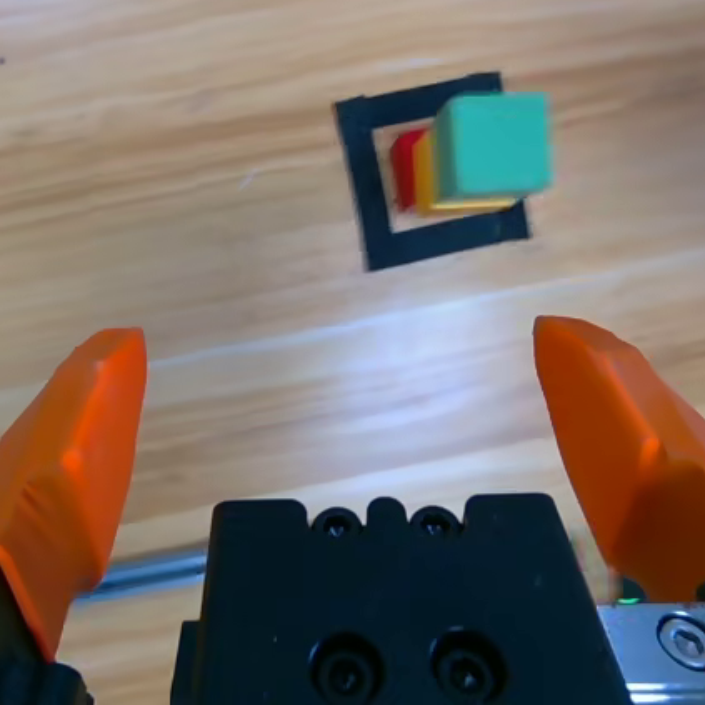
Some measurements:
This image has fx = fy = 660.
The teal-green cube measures 5 cm across.
